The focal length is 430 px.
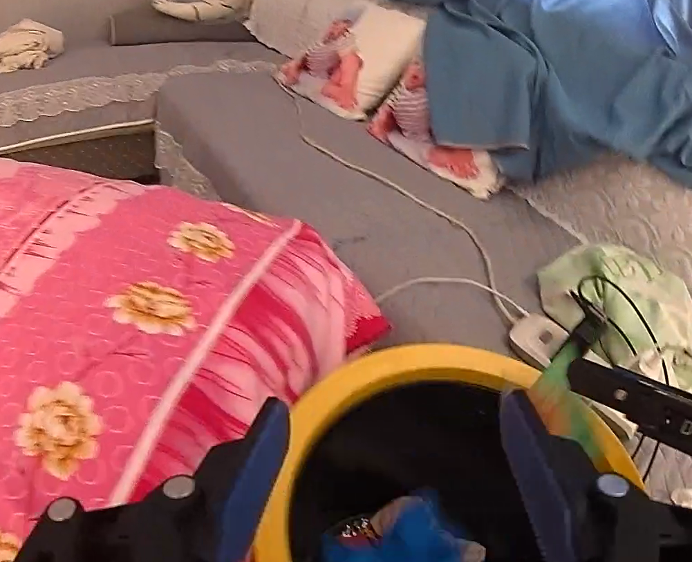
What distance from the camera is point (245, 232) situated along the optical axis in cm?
33.3

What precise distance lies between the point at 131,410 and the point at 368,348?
0.283 m

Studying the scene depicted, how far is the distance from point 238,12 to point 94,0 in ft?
2.510

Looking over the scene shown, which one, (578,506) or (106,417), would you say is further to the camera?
(106,417)

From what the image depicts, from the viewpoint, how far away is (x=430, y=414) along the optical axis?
30.6cm

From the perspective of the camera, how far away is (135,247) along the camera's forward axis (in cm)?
26.8

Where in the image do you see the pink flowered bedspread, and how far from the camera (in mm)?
[49,325], 203 mm

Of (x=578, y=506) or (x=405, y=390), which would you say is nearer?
(x=578, y=506)

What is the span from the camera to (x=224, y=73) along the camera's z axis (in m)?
1.216

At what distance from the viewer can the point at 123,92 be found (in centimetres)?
110.2

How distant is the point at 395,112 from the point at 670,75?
0.653 meters

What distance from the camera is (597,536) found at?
0.060m

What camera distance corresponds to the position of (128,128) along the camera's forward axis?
116.7cm

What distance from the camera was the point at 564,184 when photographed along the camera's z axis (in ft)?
2.763

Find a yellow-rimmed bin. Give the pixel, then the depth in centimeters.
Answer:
[325, 401], 25.4 centimeters

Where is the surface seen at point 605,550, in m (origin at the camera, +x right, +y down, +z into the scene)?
(0.045, 0.048, 0.054)

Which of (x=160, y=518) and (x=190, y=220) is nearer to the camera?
(x=160, y=518)

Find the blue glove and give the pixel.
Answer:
(388,560)

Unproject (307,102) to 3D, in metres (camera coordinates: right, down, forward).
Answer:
(-0.114, -0.492, 1.105)

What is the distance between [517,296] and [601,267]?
0.132 m
